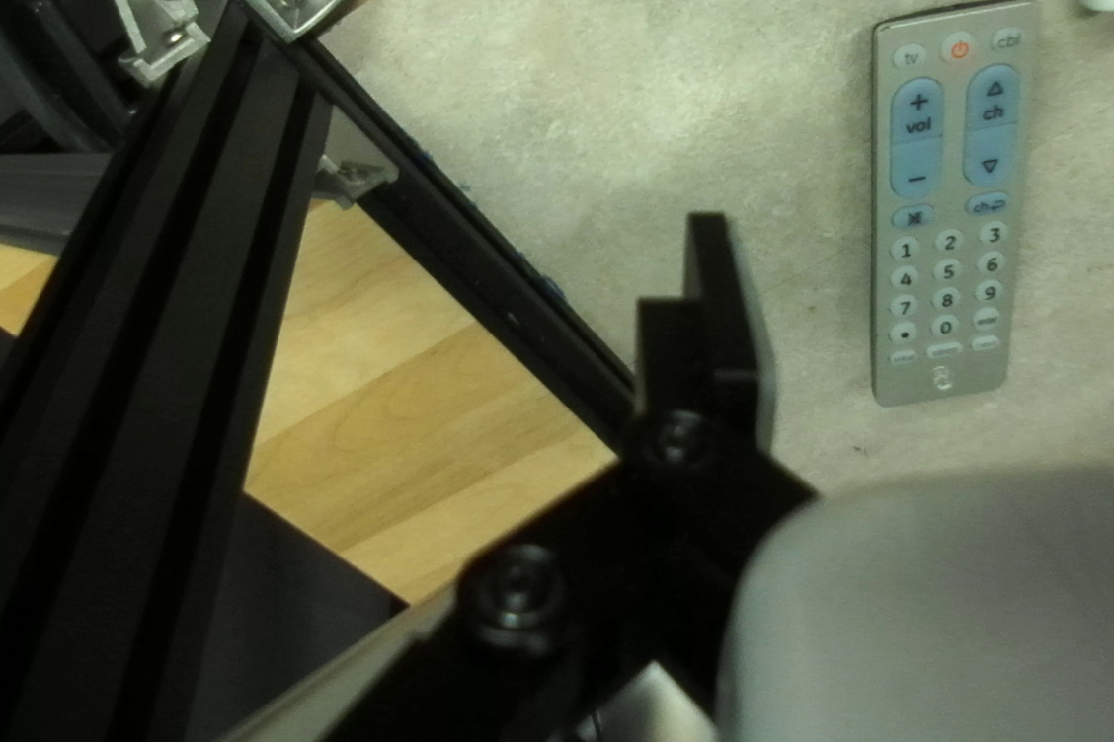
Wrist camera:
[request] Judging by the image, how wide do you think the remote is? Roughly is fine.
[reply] 5 centimetres
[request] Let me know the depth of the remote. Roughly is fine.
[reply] 31 centimetres
